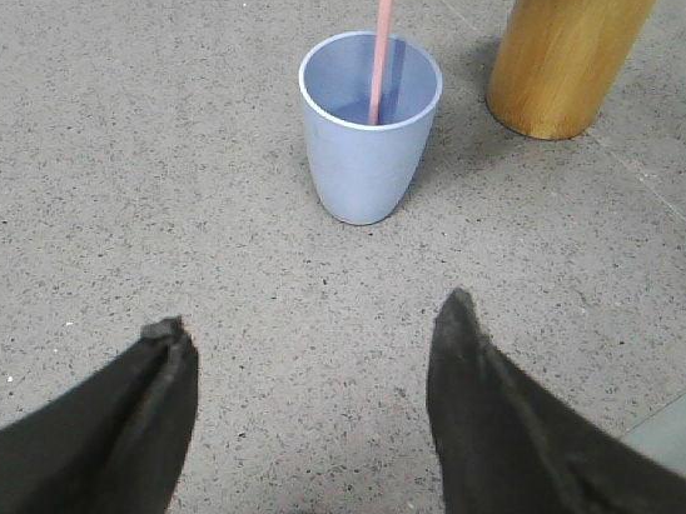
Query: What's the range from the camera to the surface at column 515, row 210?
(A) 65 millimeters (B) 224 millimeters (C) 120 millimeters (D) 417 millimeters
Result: D
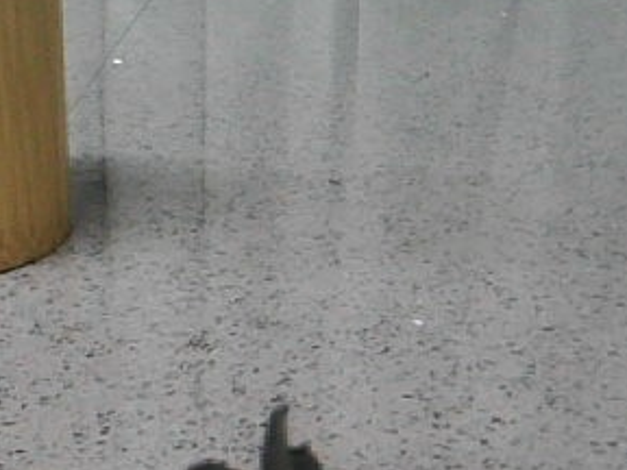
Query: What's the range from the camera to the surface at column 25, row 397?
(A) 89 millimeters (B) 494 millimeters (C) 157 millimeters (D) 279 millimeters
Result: D
